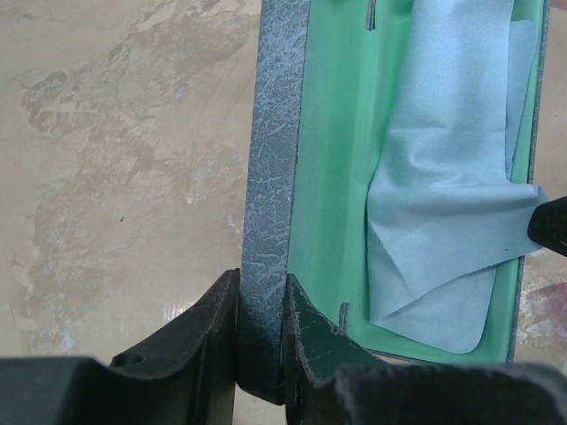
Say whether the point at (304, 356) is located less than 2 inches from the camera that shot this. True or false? false
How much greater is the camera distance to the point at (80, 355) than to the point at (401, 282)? 6.8 inches
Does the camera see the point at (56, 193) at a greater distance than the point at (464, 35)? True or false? true
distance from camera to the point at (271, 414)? 11.9 inches
